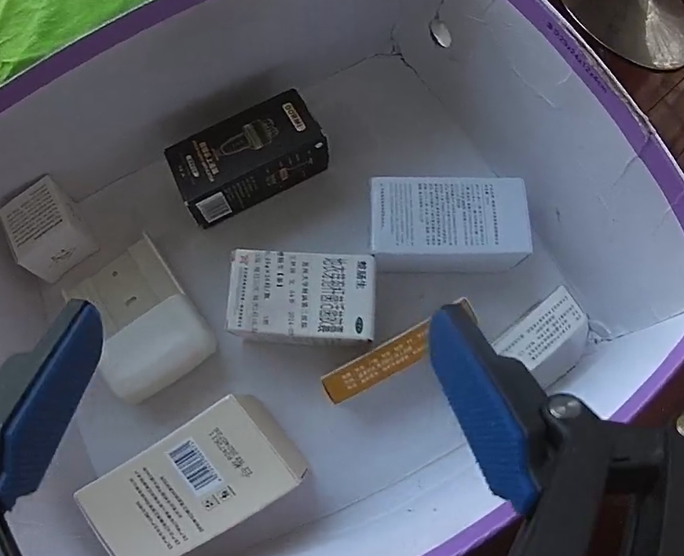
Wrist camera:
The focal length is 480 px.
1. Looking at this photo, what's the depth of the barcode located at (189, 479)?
about 7.6 in
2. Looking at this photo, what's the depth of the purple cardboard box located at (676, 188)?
about 6.3 in
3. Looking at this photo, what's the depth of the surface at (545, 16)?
about 7.0 in
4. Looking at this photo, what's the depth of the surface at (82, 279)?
about 10.4 in
